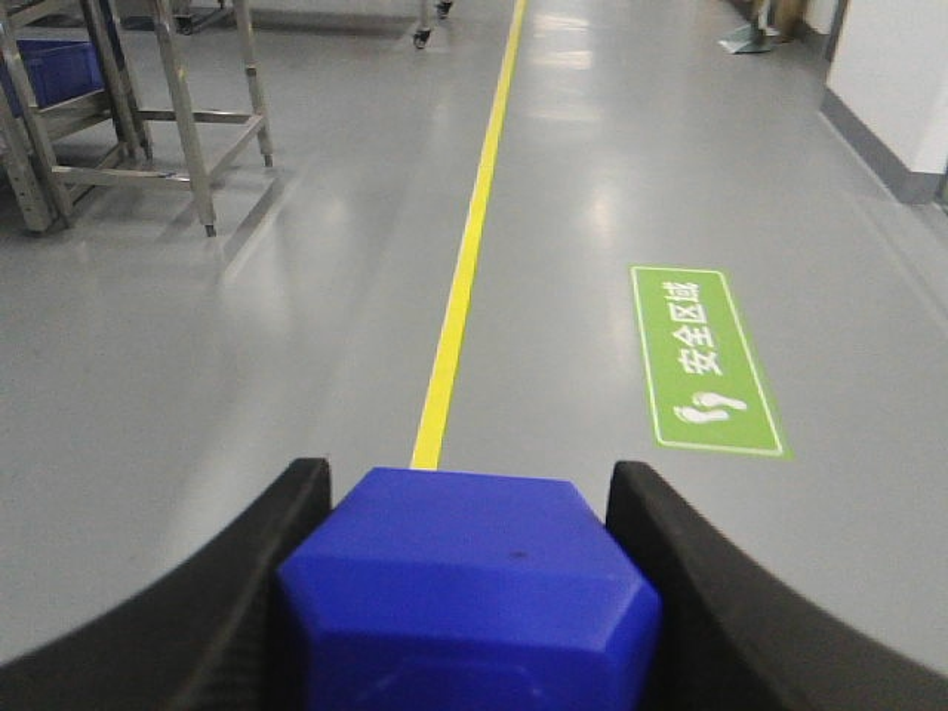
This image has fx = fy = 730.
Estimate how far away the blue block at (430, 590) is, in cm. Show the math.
Actual size: about 4.6 cm
Edge pixels: (282, 590), (653, 590)
Size in pixels = 653 - 282 = 371 px
Distance from the camera = focal length * actual size / size in pixels = 730 * 4.6 / 371 = 9.1 cm
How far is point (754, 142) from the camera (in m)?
3.008
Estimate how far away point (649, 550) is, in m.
0.101
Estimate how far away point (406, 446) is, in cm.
155.7
